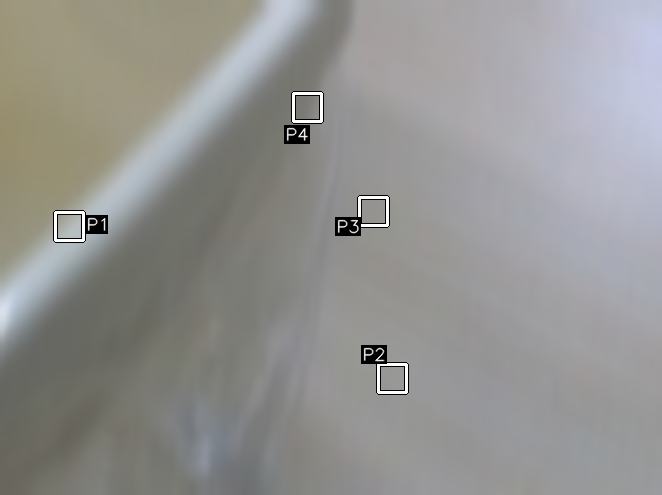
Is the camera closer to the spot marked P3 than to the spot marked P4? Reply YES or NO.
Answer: NO.
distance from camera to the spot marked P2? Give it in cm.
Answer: 30.1 cm.
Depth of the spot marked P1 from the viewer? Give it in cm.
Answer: 14.2 cm.
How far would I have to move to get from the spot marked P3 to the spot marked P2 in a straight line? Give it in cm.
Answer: 6.1 cm.
